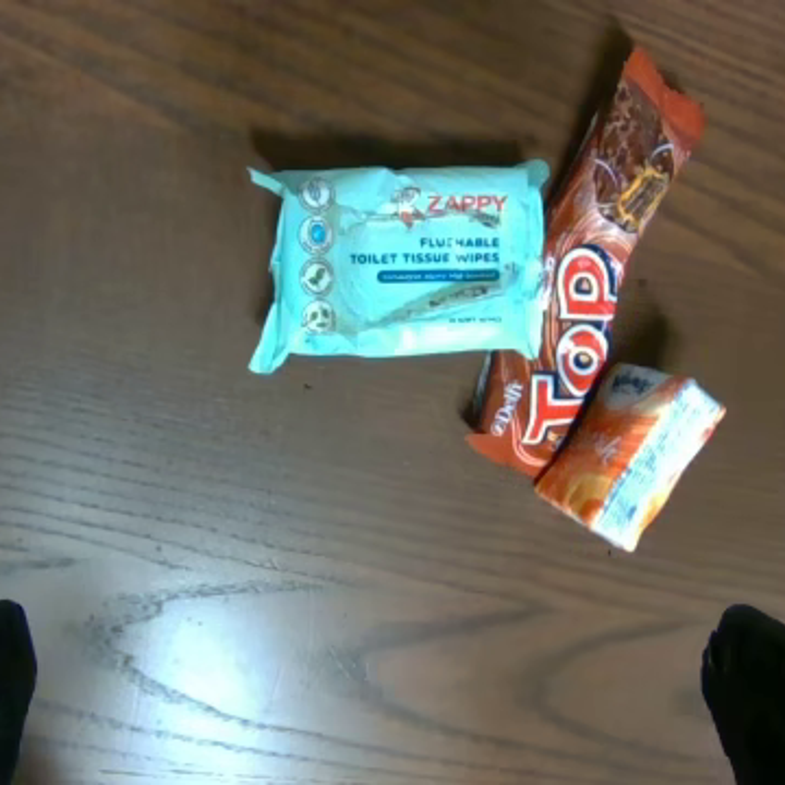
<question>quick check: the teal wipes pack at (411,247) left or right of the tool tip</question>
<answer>right</answer>
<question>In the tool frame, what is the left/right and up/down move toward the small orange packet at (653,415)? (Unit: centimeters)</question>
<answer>right by 11.6, down by 6.0</answer>
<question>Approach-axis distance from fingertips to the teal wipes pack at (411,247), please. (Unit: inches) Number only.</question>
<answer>7.9</answer>
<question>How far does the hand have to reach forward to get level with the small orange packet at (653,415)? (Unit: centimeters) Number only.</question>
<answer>18.1</answer>
